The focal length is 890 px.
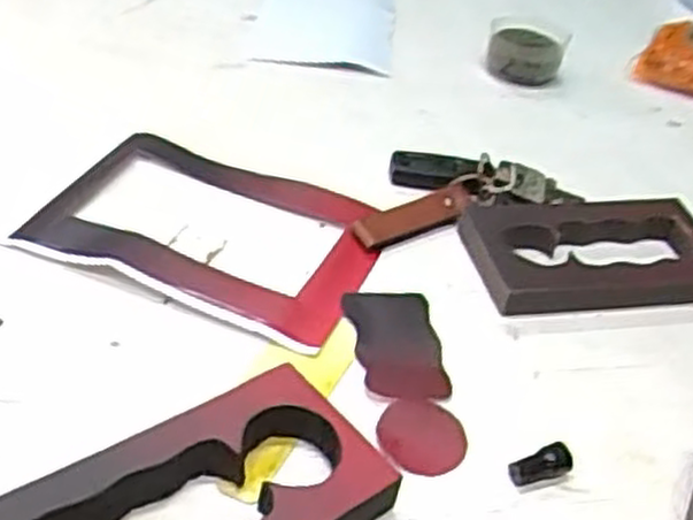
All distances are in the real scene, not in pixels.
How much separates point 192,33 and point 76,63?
0.097m

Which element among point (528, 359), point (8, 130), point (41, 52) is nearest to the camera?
point (528, 359)

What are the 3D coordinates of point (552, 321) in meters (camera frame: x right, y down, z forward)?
(0.113, 0.034, 0.493)

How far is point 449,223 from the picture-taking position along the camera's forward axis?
54.7cm

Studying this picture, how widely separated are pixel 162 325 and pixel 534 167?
0.272m

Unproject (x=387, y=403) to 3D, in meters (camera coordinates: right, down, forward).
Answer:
(0.020, 0.068, 0.426)

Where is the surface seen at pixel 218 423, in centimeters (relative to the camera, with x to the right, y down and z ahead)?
(-5.4, 7.0, 37.9)

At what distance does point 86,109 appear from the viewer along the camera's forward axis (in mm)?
632

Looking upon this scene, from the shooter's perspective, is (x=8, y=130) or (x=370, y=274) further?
(x=8, y=130)

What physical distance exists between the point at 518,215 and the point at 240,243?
0.168 metres

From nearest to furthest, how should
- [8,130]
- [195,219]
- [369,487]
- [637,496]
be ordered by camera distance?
[369,487]
[637,496]
[195,219]
[8,130]

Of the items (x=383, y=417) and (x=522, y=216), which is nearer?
(x=383, y=417)

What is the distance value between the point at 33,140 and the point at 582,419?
39.1 cm

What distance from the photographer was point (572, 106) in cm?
69.5

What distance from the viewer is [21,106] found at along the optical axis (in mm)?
631

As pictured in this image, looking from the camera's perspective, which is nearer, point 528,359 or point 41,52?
point 528,359

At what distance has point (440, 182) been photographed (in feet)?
1.892

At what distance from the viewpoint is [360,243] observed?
0.517 meters

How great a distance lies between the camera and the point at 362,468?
1.200 feet

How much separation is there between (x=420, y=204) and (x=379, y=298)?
0.082 meters

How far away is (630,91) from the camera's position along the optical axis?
72.2cm

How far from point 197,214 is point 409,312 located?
146 mm

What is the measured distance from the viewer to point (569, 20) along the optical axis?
793 mm
